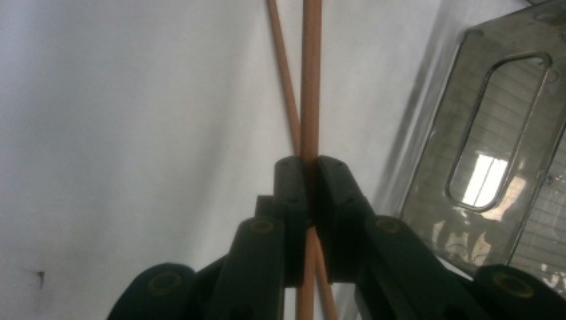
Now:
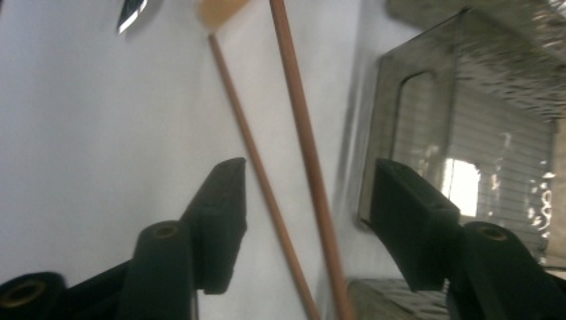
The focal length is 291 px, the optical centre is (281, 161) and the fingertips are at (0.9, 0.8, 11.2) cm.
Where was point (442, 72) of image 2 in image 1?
[557, 60]
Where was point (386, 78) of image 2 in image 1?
[469, 58]
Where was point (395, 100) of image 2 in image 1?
[480, 89]
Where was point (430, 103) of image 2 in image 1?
[528, 99]
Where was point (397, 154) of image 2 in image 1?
[464, 154]
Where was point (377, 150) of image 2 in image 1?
[439, 145]
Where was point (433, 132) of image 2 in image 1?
[523, 137]
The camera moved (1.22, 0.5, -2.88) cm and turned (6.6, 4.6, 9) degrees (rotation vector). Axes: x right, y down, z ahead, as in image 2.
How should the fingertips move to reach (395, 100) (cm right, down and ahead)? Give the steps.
In image 1: (480, 89)
Lens distortion: small
With the camera's turn undone = (480, 89) rotated by (-6.6, -4.6, -9) degrees = (433, 100)
Disparity in x = 433 - 395 = 38 px
Pixels from centre = 433 - 281 = 152 px
Depth = (focal length × move right - pixels from centre × move ahead) / disparity = (291 × 1.22 - 152 × (-2.88)) / 38 = (355.02 - (-437.76)) / 38 = 792.78 / 38 = 20.9 cm
Right of the camera = (x - centre x) × depth / focal length = (395 - 281) × 20.9 / 291 = 8.2 cm
Down from the camera = (y - centre y) × depth / focal length = (100 - 161) × 20.9 / 291 = -4.4 cm
From the fingertips = (right, down, depth) - fingertips = (8.2, -4.4, 20.9) - (0.9, 0.8, 11.2) = (7.3, -5.2, 9.7) cm
Would closing now pinch that exact spot? no
